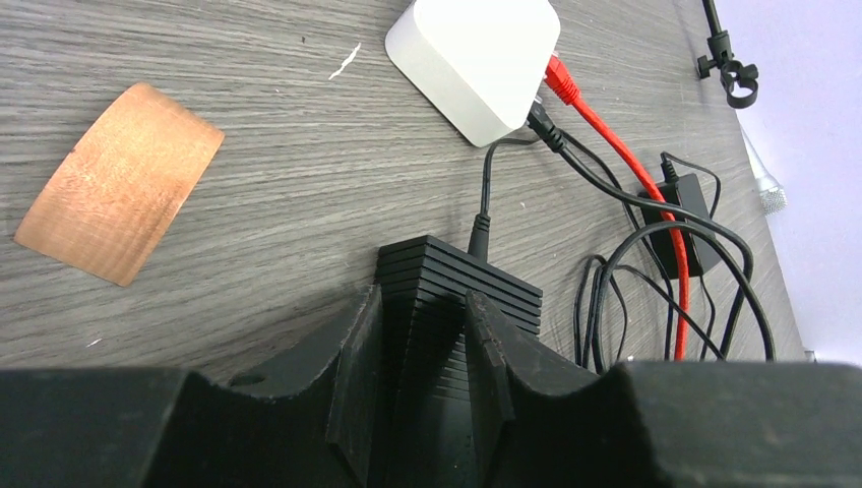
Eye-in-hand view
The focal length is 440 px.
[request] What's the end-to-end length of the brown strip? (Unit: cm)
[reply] 4.9
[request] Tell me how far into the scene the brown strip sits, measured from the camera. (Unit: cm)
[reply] 10.2
